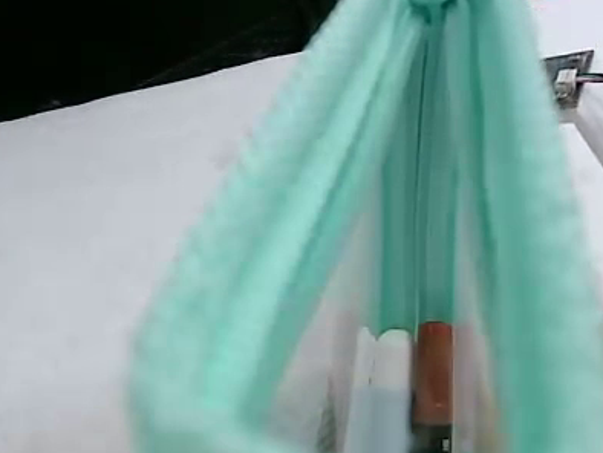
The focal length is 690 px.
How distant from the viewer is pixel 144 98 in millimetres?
482

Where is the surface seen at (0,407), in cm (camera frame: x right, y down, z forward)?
(-12.8, 7.8, 30.9)

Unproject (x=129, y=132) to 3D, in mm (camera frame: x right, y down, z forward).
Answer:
(-108, -59, 457)

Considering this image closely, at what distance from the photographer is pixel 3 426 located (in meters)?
0.301

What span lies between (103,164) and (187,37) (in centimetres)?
20.3

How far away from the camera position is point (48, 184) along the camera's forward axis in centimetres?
42.3

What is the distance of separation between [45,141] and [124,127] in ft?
0.156

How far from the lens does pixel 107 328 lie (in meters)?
0.338

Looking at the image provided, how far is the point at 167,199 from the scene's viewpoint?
409mm

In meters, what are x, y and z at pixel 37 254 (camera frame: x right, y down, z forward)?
(-0.137, 0.015, 0.380)

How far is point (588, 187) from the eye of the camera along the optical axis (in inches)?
15.53

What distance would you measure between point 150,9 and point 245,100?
14.4cm

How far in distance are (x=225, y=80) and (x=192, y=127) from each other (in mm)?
55

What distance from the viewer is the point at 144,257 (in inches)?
14.69

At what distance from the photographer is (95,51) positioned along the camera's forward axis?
23.01 inches

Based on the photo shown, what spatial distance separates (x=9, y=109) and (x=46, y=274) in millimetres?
309

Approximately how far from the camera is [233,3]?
23.47 inches
